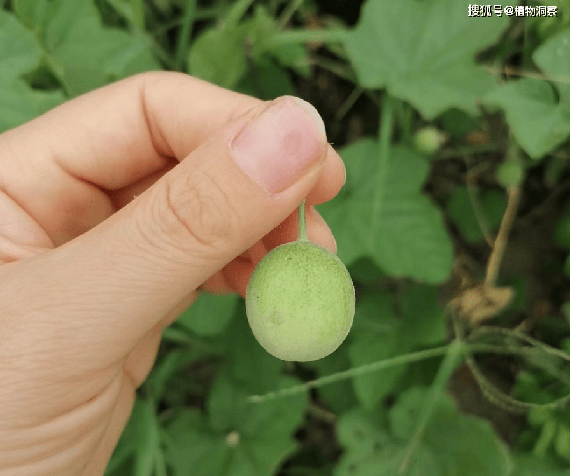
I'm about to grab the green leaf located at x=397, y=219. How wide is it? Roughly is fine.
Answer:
4 cm.
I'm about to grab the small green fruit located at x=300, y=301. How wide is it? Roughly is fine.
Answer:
2 cm.
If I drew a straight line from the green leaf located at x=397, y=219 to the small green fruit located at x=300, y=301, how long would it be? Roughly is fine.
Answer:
8 cm.
